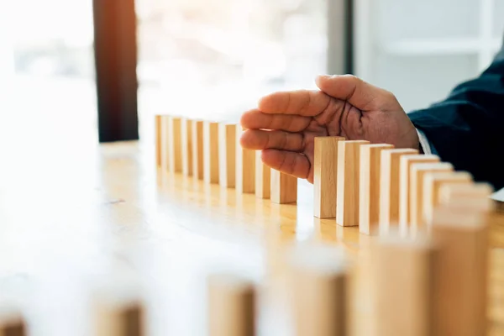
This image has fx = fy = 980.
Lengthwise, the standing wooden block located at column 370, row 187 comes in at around 7.5 cm.
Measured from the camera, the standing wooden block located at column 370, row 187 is 81.8 cm away.
